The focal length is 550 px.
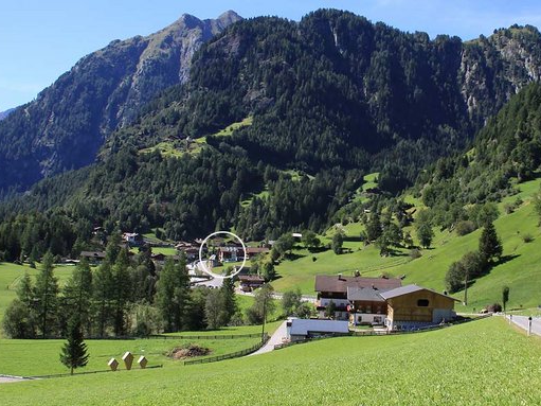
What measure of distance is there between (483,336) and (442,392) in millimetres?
19521

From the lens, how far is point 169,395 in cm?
3224

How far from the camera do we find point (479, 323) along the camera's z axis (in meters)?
55.0

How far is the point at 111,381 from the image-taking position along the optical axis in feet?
161

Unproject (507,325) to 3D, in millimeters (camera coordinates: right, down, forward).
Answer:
(19443, 10093, 46035)

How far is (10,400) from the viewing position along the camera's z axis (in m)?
40.9

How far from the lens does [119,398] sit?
3469 centimetres

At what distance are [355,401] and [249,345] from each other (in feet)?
182

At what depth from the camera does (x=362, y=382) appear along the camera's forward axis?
28148mm

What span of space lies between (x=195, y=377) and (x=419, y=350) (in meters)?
17.1

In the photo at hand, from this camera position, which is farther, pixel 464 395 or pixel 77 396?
pixel 77 396

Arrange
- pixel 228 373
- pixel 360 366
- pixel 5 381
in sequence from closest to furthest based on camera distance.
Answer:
1. pixel 360 366
2. pixel 228 373
3. pixel 5 381

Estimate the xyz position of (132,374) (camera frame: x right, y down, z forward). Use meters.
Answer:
(-13.36, 16.66, 53.34)

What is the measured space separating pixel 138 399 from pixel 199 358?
38505mm

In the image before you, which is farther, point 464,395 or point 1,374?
point 1,374

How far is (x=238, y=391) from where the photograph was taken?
30973mm

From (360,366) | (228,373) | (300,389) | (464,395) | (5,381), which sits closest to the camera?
(464,395)

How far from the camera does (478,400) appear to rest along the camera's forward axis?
21020 millimetres

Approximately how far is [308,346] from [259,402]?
4080 centimetres

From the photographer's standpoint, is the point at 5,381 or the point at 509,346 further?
the point at 5,381

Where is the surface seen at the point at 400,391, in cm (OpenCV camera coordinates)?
(566, 821, 2427)

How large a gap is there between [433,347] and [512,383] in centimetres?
1706

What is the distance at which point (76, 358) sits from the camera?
63.7 m
